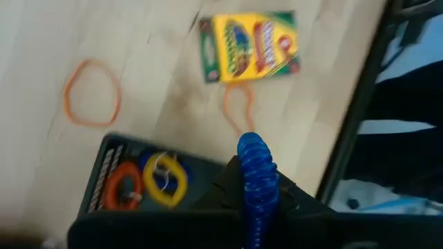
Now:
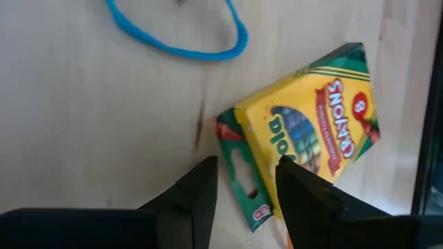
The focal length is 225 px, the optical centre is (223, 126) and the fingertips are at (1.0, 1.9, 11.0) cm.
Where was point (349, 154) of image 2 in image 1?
[270, 66]
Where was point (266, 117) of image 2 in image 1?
[223, 23]
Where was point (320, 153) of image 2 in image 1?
[252, 55]
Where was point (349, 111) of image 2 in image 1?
[275, 42]
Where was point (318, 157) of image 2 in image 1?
[250, 56]
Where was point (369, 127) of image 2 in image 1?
[289, 59]
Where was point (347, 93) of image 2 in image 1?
[276, 31]
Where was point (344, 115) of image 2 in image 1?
[271, 43]
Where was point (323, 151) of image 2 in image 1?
[254, 55]
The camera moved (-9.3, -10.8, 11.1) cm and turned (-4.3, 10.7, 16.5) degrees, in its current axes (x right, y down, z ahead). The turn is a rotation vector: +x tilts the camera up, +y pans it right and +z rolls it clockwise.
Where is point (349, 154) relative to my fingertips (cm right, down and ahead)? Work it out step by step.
In image 1: (270, 66)
Lens distortion: small
Without the rotation = (270, 66) rotated by (4.3, -10.7, -16.5) degrees = (207, 44)
Shift in x = 207 - 349 = -142 px
Pixels from centre = 207 - 223 = -16 px
Depth = (focal length · move right - pixels from centre · move ahead) / shift = (225 · (-9.3) - (-16) · 11.1) / (-142) = (-2092.5 - (-177.6)) / (-142) = -1914.9 / (-142) = 13.5 cm
Right of the camera = (x - centre x) · depth / focal length = (349 - 223) · 13.5 / 225 = 7.6 cm
Down from the camera = (y - centre y) · depth / focal length = (154 - 126) · 13.5 / 225 = 1.7 cm
From the fingertips = (right, down, depth) - fingertips = (7.6, 1.7, 13.5) - (1.0, 1.9, 11.0) = (6.6, -0.2, 2.5) cm
Between the fingers? no
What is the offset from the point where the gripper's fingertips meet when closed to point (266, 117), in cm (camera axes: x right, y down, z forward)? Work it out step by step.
In image 1: (223, 23)
Lens distortion: small
Without the rotation = (223, 23) rotated by (4.3, -10.7, -16.5) degrees = (146, 9)
Shift in x = 146 - 266 = -120 px
Pixels from centre = 146 - 223 = -77 px
Depth = (focal length · move right - pixels from centre · move ahead) / shift = (225 · (-9.3) - (-77) · 11.1) / (-120) = (-2092.5 - (-854.7)) / (-120) = -1237.8 / (-120) = 10.3 cm
Right of the camera = (x - centre x) · depth / focal length = (266 - 223) · 10.3 / 225 = 2.0 cm
Down from the camera = (y - centre y) · depth / focal length = (117 - 126) · 10.3 / 225 = -0.4 cm
From the fingertips = (right, down, depth) - fingertips = (2.0, -0.4, 10.3) - (1.0, 1.9, 11.0) = (1.0, -2.3, -0.7) cm
Between the fingers? no
